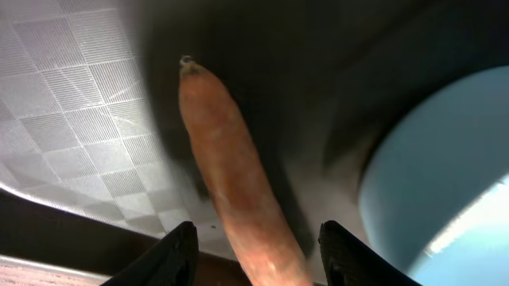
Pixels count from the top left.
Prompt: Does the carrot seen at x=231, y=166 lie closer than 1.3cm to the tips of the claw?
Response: No

